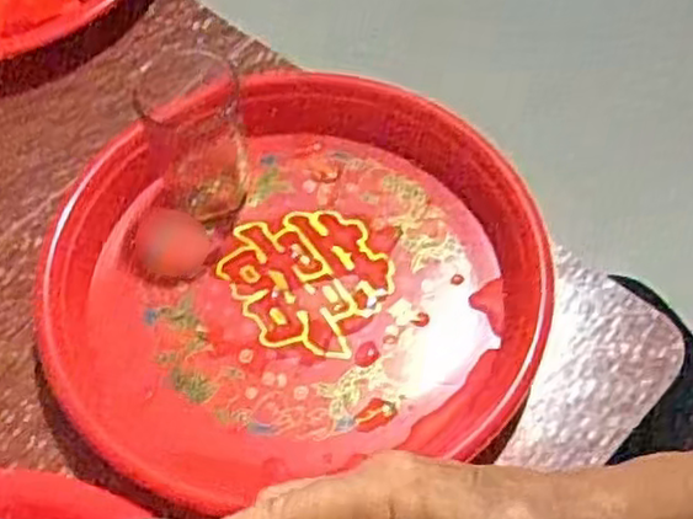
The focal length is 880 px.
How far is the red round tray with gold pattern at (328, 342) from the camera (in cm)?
46.7
